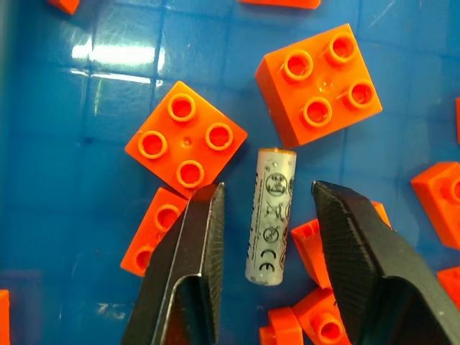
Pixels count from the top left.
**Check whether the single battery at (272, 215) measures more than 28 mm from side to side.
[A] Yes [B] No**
[B]

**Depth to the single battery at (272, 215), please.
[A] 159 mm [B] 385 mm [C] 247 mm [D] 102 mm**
[D]

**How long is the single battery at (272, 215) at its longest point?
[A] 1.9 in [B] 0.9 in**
[A]

